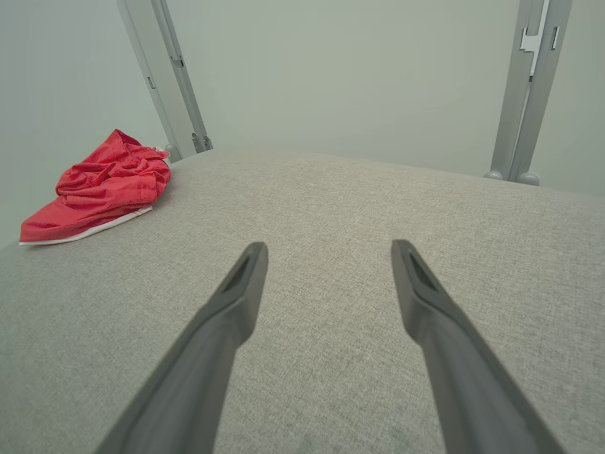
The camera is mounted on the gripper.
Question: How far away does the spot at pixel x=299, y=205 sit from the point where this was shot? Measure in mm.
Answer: 352 mm

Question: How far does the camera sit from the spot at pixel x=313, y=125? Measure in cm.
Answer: 85.5 cm

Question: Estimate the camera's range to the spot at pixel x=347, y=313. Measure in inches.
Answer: 8.6 in

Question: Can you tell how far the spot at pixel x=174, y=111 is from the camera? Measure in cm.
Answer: 108.8 cm

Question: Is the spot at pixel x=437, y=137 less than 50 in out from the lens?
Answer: Yes

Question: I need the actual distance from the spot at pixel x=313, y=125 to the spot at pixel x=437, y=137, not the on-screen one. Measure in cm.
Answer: 33.4 cm

